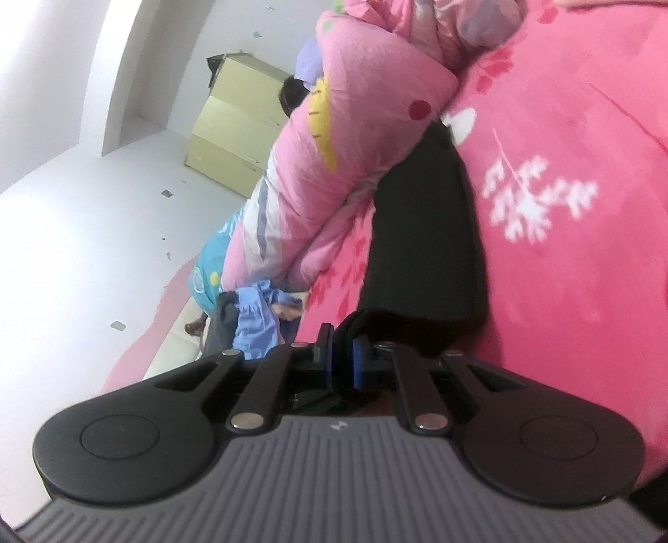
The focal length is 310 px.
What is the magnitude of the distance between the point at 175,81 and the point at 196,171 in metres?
0.984

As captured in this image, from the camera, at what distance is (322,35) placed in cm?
45.4

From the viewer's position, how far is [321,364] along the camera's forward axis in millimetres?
91

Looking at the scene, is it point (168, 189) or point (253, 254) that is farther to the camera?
point (168, 189)

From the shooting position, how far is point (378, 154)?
1.867 feet

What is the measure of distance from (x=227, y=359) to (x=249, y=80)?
7.946ft

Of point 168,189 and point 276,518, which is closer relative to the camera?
point 276,518

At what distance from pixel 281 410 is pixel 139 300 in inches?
72.37

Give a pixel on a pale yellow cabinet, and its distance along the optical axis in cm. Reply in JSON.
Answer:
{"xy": [234, 134], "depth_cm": 217.9}

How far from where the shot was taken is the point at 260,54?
2149mm

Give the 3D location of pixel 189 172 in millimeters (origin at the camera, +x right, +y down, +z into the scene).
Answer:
(-1301, -790, 2400)

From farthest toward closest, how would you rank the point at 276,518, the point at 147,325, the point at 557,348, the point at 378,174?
the point at 147,325 > the point at 378,174 > the point at 557,348 > the point at 276,518

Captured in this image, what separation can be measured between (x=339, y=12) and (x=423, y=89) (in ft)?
0.743

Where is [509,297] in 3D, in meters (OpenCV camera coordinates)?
(0.114, 0.023, 0.188)

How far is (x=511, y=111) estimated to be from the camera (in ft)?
0.954

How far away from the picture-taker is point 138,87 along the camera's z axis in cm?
216.3

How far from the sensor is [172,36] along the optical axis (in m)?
2.009

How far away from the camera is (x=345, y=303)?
0.528 meters
